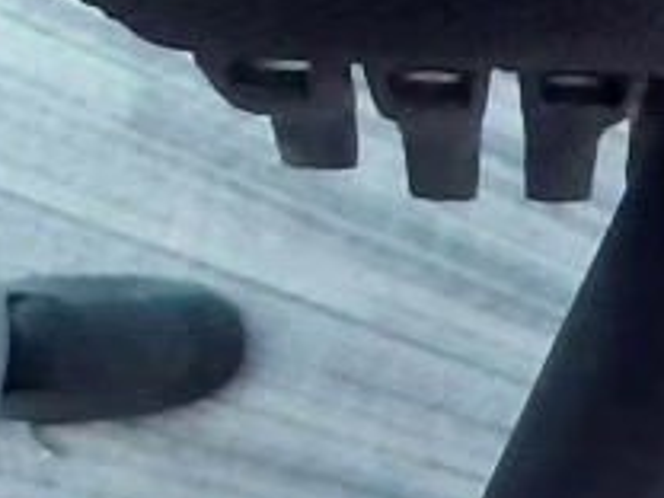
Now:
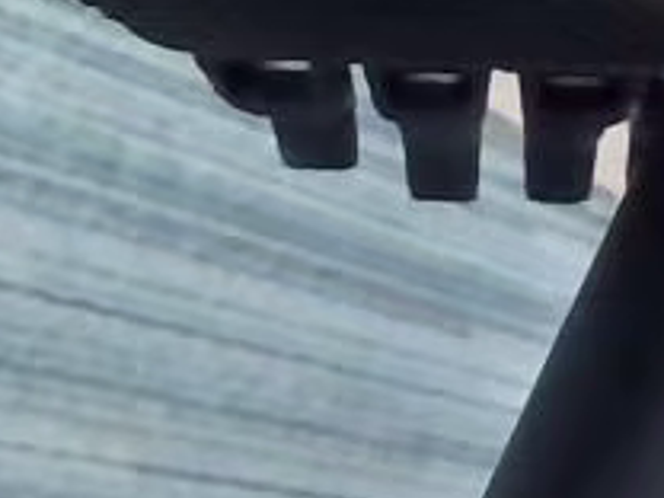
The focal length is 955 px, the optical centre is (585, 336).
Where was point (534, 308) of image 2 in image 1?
out of view
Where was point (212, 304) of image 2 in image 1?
[487, 344]
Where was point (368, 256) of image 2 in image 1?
hidden
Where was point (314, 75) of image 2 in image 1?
on the gripper
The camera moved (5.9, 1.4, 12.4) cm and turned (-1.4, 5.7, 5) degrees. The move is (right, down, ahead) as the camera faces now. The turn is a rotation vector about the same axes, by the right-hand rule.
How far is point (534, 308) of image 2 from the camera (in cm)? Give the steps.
Match in image 1: out of view, so can't triangulate
Estimated depth ≈ 56.8 cm
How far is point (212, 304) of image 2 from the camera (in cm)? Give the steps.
Match in image 1: (487, 344)
Lens distortion: small
Without the rotation = (487, 344) rotated by (1.4, -5.7, -5) degrees = (390, 333)
Shift in x = 390 - 212 = 178 px
Pixels from centre = 390 - 585 = -195 px
Depth = (focal length × move right - pixels from centre × move ahead) / shift = (955 × 5.9 - (-195) × 12.4) / 178 = (5634.5 - (-2418)) / 178 = 8052.5 / 178 = 45.2 cm
